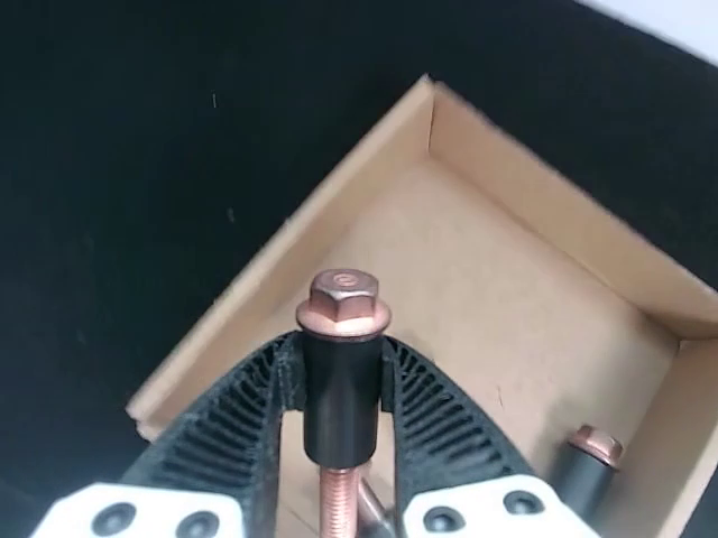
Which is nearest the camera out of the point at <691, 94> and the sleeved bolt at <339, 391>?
In the comparison between the point at <691, 94> and the sleeved bolt at <339, 391>, the closer to the camera is the sleeved bolt at <339, 391>.
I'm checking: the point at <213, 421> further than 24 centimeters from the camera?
Nope.
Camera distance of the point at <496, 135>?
The point at <496, 135> lies at roughly 17.8 centimeters from the camera.
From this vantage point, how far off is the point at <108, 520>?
From the viewpoint of this photo, the point at <108, 520> is 7.3 centimeters away.
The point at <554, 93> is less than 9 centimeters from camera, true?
Nope.
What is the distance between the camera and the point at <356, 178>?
The camera is separated from the point at <356, 178> by 17.8 centimeters.
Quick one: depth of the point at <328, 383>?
Measured from the camera, the point at <328, 383> is 12.1 centimeters away.
